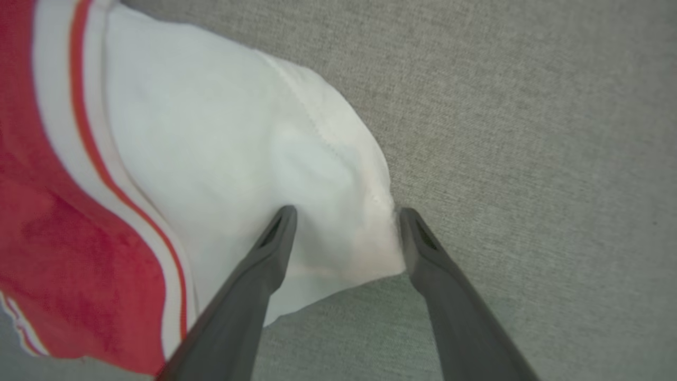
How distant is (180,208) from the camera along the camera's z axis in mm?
107

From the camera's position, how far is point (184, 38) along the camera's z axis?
0.324 feet

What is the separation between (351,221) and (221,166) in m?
0.06

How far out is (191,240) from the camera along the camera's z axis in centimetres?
10.9

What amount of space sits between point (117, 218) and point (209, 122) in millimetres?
58

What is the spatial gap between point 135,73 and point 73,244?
79 mm

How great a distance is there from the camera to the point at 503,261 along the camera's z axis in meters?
0.12

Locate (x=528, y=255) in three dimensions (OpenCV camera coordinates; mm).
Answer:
(86, 30, 115)

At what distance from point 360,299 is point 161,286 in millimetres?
87

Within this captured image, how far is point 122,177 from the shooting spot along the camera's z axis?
0.10m

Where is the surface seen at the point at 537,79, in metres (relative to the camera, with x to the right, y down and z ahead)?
(0.087, -0.048, 0.110)

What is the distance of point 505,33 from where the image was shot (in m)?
0.11

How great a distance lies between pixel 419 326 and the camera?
0.383 feet

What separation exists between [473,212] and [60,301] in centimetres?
18.7

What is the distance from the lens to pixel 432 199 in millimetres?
111

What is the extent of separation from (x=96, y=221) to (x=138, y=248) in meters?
0.02

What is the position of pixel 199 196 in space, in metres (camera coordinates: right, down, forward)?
(-0.057, 0.003, 0.105)

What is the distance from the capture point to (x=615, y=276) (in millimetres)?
118
